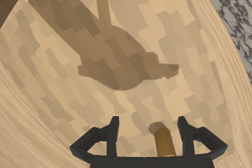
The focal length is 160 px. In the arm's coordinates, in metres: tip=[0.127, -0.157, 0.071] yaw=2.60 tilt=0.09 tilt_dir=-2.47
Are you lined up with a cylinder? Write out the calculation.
Cylinder: at (164, 143)
Where the gripper would land: (144, 87)
Error right in the picture ≈ 0.032 m
Error up in the picture ≈ -0.078 m
Picture right, in the arm's axes = (cos(yaw), sin(yaw)) = (cos(2.60), sin(2.60)) = (-0.857, 0.516)
Picture up, in the arm's axes = (-sin(yaw), cos(yaw)) = (-0.516, -0.857)
Move = error right * picture right + error up * picture up = 0.032 * (-0.857, 0.516) + (-0.078) * (-0.516, -0.857) = (0.013, 0.083) m
New position = tip + move = (0.127, -0.157) + (0.013, 0.083) = (0.140, -0.074) m
Distance to move = sqrt(0.013^2 + 0.083^2) = 0.084 m
Lined up (within 0.02 m)? 0.084 >= 0.02, so no
